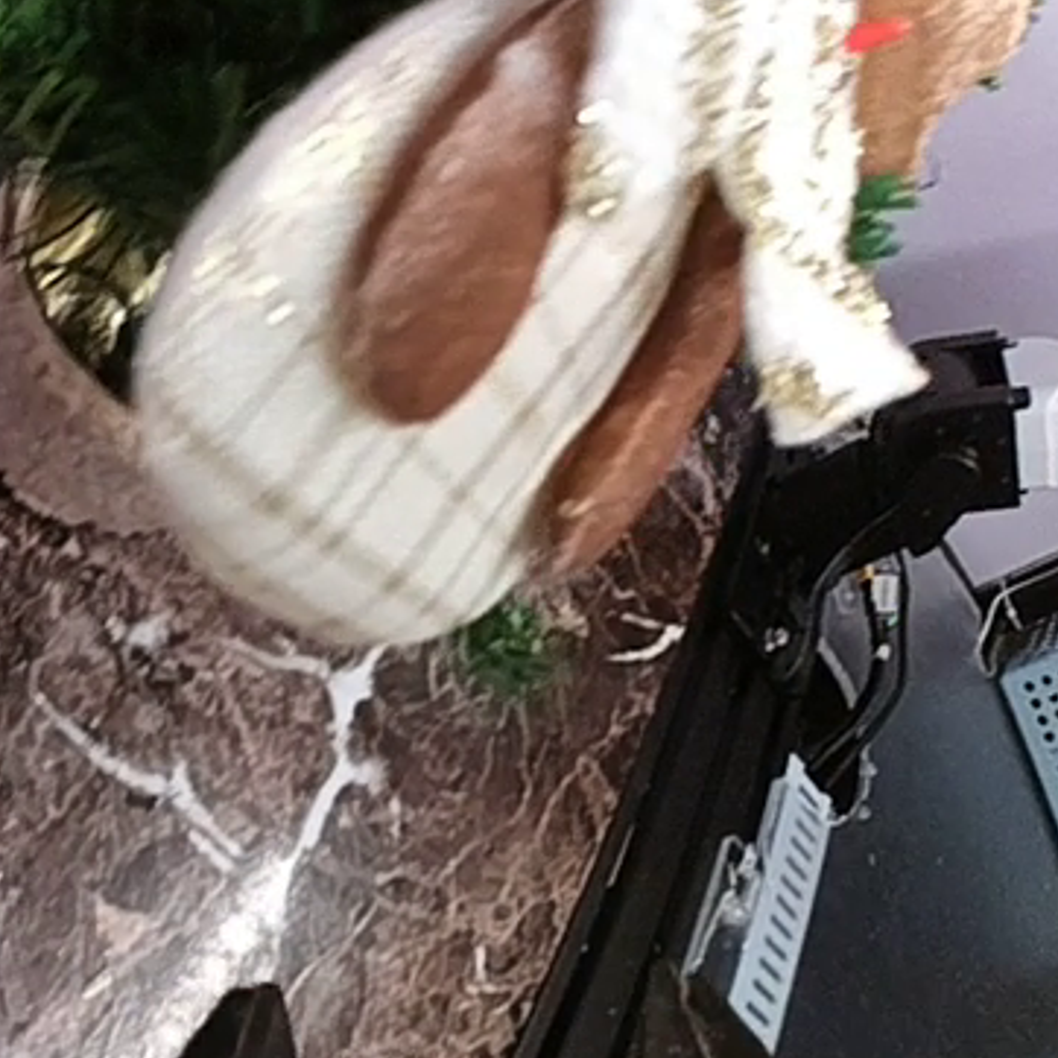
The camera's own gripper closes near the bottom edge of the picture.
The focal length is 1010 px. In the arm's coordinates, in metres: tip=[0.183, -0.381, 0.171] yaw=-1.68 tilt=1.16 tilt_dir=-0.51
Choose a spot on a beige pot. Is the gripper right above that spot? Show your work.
Beige pot: at (45, 419)
Going straight down, the gripper lands at: (9, 1030)
Offset right in the picture ~ -0.030 m, ignoring height (the point only appears right of the landing spot because of the viewpoint)
Offset up in the picture ~ 0.129 m
Picture right, in the arm's axes = (cos(yaw), sin(yaw)) = (cos(-1.68), sin(-1.68)) = (-0.109, -0.994)
Picture up, in the arm's axes = (-sin(yaw), cos(yaw)) = (0.994, -0.109)
Move = offset right * picture right + offset up * picture up = -0.030 * (-0.109, -0.994) + 0.129 * (0.994, -0.109) = (0.131, 0.016) m
New position = tip + move = (0.183, -0.381) + (0.131, 0.016) = (0.314, -0.365) m
Length of the move = sqrt(0.131**2 + 0.016**2) = 0.132 m
Lined up (within 0.02 m)? 0.132 >= 0.02, so no
